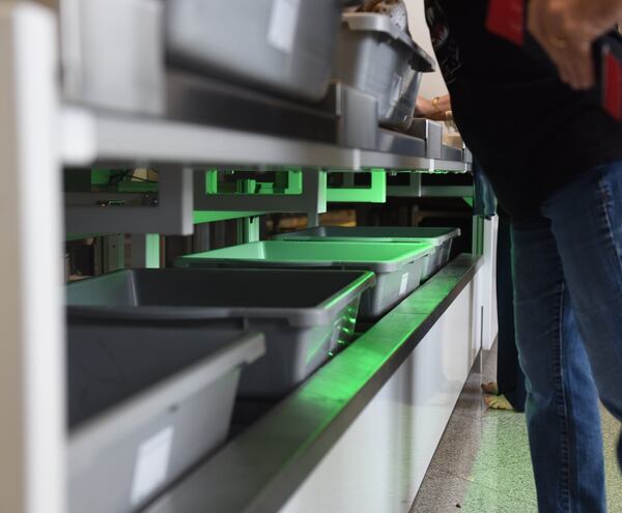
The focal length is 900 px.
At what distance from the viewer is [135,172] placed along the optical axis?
359 cm

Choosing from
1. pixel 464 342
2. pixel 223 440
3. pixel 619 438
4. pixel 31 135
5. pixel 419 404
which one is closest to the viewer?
pixel 31 135

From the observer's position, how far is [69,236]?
6.37 feet

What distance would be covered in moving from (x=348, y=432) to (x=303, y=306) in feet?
1.81

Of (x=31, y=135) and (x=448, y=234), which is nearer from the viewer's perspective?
(x=31, y=135)

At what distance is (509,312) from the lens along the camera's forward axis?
2.99 meters

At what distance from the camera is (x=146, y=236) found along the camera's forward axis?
7.23ft

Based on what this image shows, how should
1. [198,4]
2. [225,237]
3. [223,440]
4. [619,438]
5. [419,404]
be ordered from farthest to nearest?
1. [225,237]
2. [419,404]
3. [619,438]
4. [223,440]
5. [198,4]

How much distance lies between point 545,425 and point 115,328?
91cm

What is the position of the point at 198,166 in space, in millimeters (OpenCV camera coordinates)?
(-146, -117, 1164)

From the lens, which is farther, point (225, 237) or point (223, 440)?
point (225, 237)

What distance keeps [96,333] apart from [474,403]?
2245 millimetres

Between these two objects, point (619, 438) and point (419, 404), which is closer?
point (619, 438)

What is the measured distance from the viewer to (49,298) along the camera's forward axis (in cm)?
55

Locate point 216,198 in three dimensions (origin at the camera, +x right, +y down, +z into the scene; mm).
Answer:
(-236, -145, 2240)

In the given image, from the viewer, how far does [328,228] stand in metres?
3.34

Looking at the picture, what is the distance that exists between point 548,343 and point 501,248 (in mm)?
1429

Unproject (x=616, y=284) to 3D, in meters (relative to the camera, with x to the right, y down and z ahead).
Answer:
(0.44, 0.04, 1.29)

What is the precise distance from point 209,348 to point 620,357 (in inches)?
24.3

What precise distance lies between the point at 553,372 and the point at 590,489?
228mm

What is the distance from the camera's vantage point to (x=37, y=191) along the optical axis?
21.0 inches

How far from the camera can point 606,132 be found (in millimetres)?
1291

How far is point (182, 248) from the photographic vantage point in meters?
6.00
